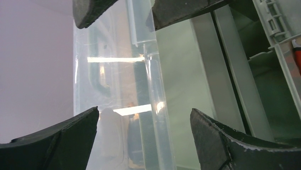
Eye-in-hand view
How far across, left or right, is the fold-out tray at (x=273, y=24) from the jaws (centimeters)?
Right by 15.4 cm.
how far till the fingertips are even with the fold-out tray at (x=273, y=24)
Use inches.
Approx. 3.7 in.
